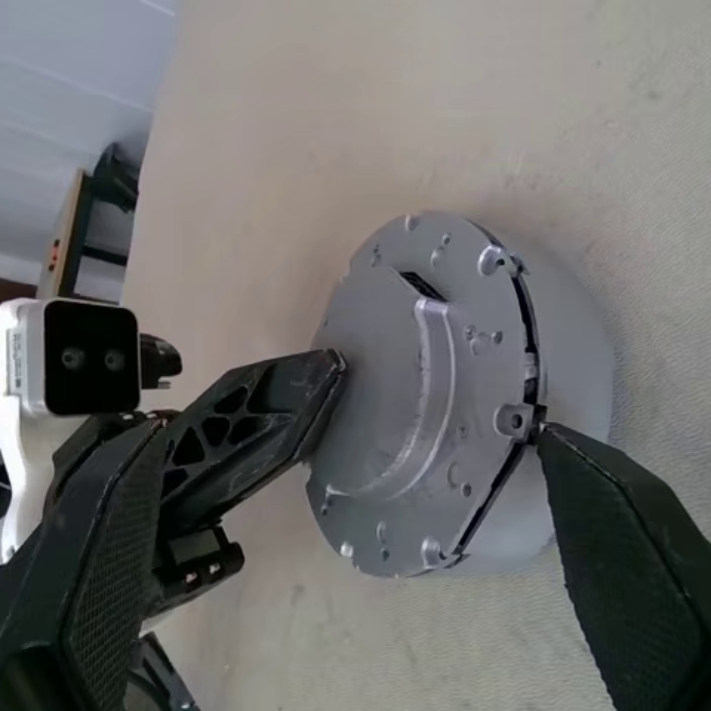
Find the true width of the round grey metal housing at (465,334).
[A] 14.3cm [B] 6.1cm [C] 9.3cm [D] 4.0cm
B
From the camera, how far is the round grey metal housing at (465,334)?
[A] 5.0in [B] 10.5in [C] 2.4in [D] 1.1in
A
